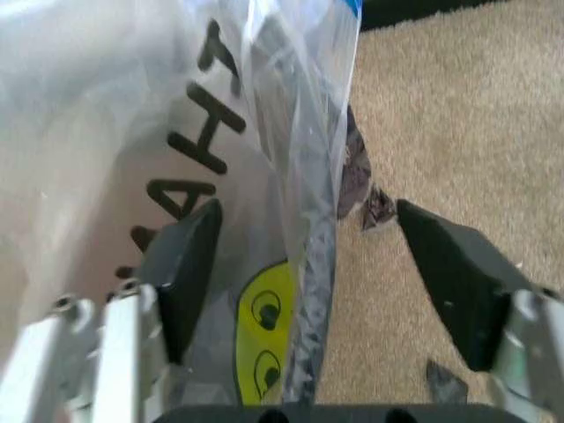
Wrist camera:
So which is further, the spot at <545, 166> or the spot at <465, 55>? The spot at <465, 55>.
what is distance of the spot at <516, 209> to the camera 33.5cm.
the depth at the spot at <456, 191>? 35.2cm.
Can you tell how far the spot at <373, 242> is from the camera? 34.8cm.
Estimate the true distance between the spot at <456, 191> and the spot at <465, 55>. 16.5cm.
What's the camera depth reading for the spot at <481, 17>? 41.9cm.
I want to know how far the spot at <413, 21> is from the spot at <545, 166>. 22.9cm.
